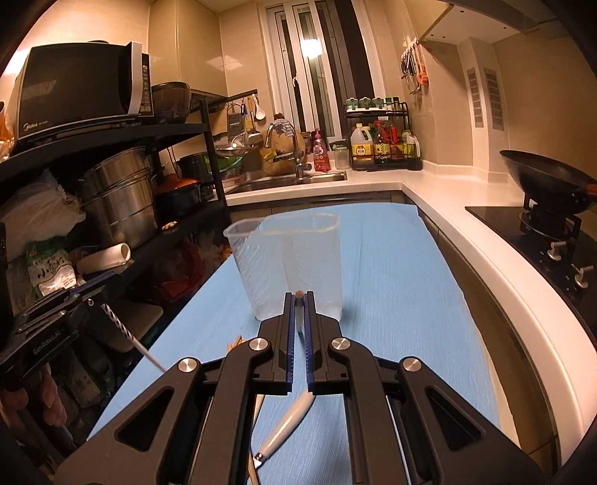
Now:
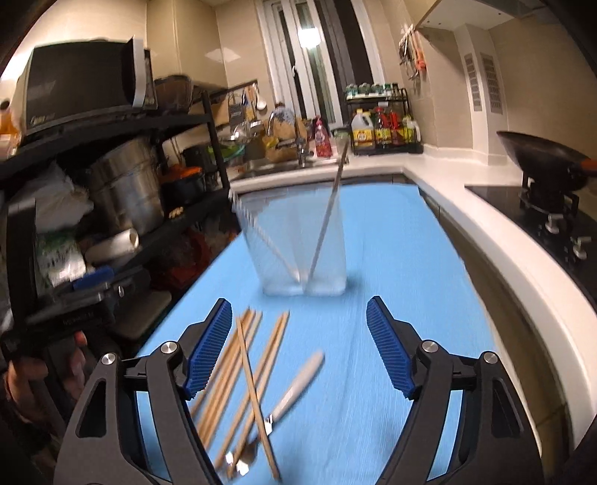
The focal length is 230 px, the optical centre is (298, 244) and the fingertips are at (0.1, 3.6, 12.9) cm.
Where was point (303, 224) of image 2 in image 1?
[298, 247]
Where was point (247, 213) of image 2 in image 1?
[239, 237]
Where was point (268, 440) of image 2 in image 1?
[257, 476]
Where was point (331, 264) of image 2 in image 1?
[326, 292]
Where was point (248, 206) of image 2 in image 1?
[241, 229]
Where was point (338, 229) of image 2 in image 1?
[335, 253]
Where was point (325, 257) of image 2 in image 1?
[321, 285]
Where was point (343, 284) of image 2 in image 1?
[338, 313]
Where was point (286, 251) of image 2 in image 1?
[279, 276]
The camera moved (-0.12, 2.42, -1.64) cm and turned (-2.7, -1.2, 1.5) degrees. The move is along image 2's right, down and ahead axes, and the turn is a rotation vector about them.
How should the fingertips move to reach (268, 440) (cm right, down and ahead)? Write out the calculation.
Same point in image 1: (257, 476)
Lens distortion: too large to triangulate
Depth ≈ 16.0 cm
Right of the camera ≈ -2.9 cm
Down from the camera ≈ 19.0 cm
From the fingertips = (right, down, depth) − fingertips = (-2.9, 19.0, 16.0) − (0.1, 3.6, 12.9) = (-3.0, 15.4, 3.1) cm
Would closing now pinch that exact spot? no
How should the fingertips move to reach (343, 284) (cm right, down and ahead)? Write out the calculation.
Same point in image 1: (338, 313)
Lens distortion: too large to triangulate
Depth ≈ 34.1 cm
Right of the camera ≈ 6.8 cm
Down from the camera ≈ 6.1 cm
From the fingertips = (right, down, depth) − fingertips = (6.8, 6.1, 34.1) − (0.1, 3.6, 12.9) = (6.7, 2.5, 21.2) cm
Would closing now pinch that exact spot? no
